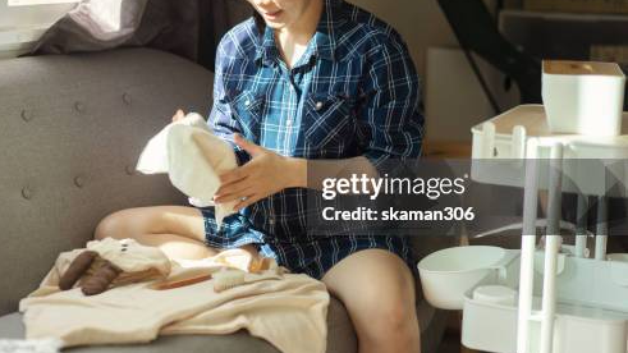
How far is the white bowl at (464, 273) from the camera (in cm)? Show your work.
Endpoints: (418, 263), (501, 263)
Real size ≈ 14.8 cm
Size in pixels = 501 - 418 = 83 px
Focal length ≈ 1080 px
Distance = focal length × real size / size in pixels = 1080 × 14.8 / 83 = 192.6 cm
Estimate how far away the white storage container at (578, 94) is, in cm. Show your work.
Endpoints: (541, 97), (624, 97)
Real size ≈ 13.3 cm
Size in pixels = 624 - 541 = 83 px
Distance = focal length × real size / size in pixels = 1080 × 13.3 / 83 = 173.1 cm
